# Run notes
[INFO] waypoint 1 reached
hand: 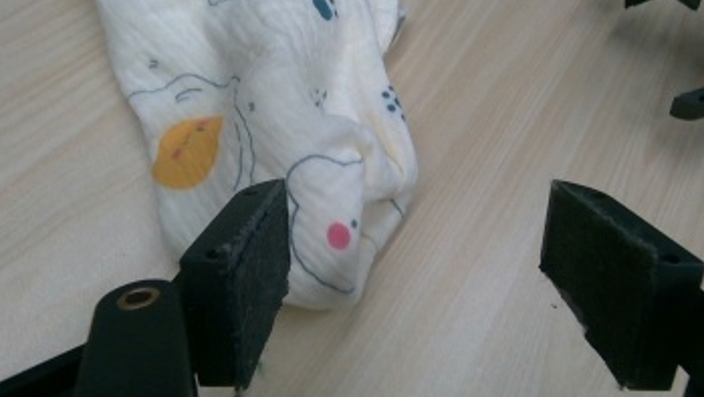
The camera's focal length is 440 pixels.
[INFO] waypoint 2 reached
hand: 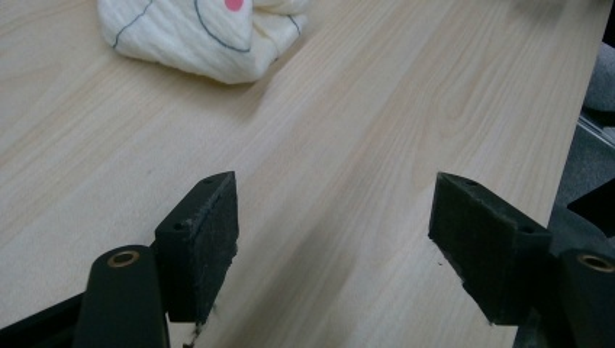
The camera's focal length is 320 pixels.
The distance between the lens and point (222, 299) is 0.12 m.
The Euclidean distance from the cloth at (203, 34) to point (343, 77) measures 0.08 m.
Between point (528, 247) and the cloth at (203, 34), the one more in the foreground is point (528, 247).
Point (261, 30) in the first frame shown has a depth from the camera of 0.16 m.
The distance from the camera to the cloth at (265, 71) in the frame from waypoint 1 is 0.15 m.
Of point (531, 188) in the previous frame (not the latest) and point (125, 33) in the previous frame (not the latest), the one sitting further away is point (531, 188) in the previous frame (not the latest).
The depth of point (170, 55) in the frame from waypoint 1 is 0.18 m.
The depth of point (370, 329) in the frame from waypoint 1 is 0.17 m.
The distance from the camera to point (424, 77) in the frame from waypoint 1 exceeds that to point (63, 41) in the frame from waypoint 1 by 0.04 m.
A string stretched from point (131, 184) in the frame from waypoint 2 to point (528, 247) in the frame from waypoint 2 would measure 0.14 m.
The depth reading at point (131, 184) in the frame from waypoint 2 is 0.13 m.
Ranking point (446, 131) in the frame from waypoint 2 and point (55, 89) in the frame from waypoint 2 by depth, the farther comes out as point (446, 131) in the frame from waypoint 2.
